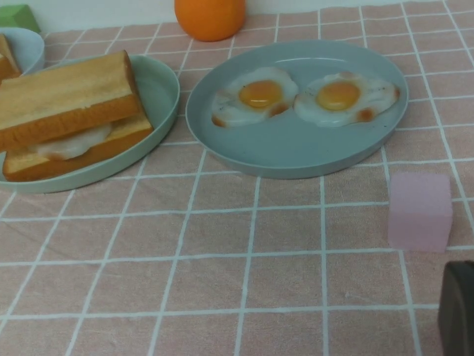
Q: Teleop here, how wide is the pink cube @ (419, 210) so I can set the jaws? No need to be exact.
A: 34 millimetres
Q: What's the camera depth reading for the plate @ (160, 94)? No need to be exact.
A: 422 millimetres
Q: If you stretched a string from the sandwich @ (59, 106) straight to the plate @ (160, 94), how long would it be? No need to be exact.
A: 97 millimetres
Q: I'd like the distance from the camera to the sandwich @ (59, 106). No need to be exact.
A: 346 millimetres
